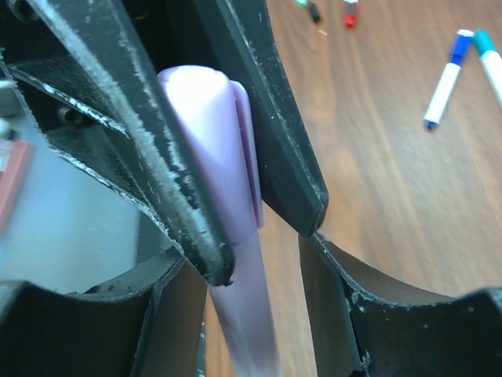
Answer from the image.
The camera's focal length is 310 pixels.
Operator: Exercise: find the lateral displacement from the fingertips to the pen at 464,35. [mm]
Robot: Right 216 mm.
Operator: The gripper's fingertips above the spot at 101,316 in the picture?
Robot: Yes.
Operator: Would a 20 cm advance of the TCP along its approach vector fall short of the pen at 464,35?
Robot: Yes.
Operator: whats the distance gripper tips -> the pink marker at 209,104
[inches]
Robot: 3.8 in.
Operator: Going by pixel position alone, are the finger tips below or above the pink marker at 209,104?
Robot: Below.
